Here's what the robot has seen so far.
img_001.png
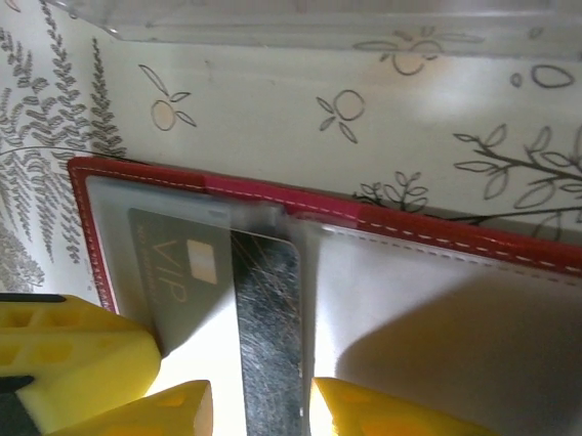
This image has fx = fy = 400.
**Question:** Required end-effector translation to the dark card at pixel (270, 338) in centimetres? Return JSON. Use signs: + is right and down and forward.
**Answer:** {"right_cm": 0.2, "down_cm": -0.6, "forward_cm": 1.5}

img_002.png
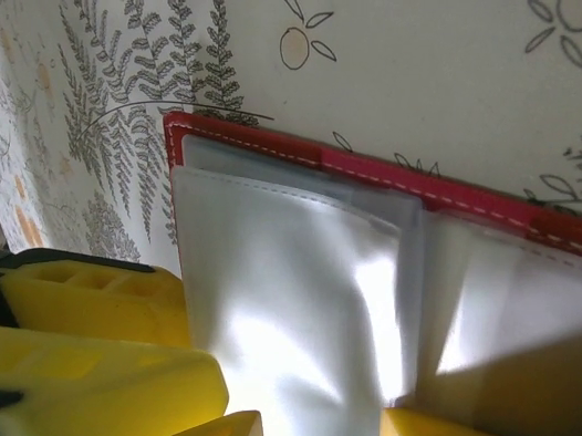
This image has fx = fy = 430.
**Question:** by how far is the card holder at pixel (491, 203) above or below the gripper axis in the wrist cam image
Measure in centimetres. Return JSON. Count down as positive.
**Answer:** {"down_cm": -5.2}

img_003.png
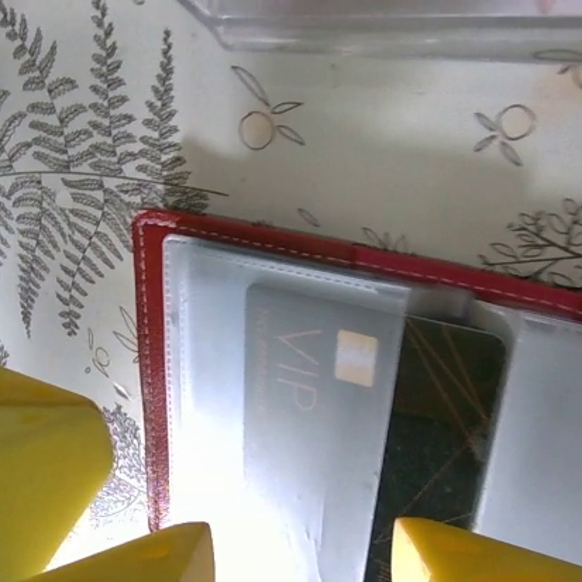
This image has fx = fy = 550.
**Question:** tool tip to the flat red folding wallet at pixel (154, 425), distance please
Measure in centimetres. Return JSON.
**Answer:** {"estimate_cm": 8.4}

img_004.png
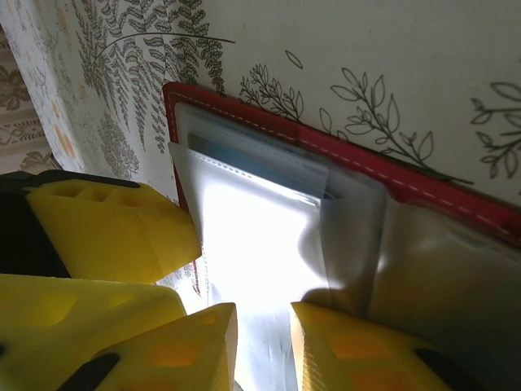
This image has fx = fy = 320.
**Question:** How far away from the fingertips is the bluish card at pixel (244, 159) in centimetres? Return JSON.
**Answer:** {"estimate_cm": 4.6}

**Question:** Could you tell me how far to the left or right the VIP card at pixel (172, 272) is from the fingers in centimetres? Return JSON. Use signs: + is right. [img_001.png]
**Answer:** {"right_cm": -2.6}

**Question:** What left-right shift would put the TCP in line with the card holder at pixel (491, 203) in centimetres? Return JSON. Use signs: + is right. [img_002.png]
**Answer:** {"right_cm": 2.6}

